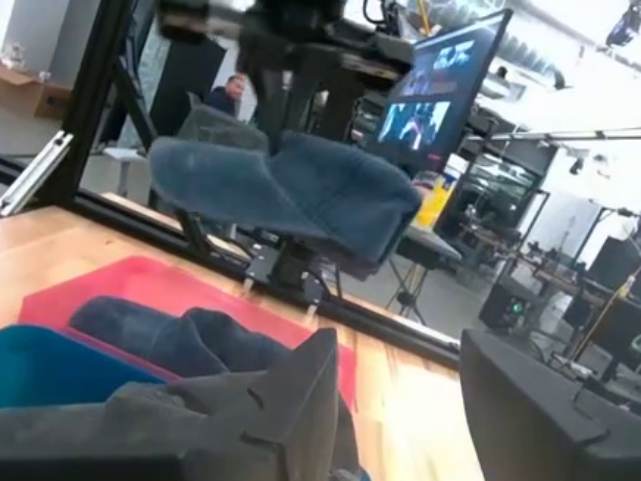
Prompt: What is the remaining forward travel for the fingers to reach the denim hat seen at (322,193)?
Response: approximately 21.3 centimeters

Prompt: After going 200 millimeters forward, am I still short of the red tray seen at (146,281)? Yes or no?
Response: yes

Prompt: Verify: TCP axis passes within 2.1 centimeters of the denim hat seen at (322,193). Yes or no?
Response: no

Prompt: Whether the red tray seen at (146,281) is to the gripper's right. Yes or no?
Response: no

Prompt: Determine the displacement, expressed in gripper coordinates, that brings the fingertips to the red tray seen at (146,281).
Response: left: 22.9 centimeters, down: 12.9 centimeters, forward: 35.2 centimeters

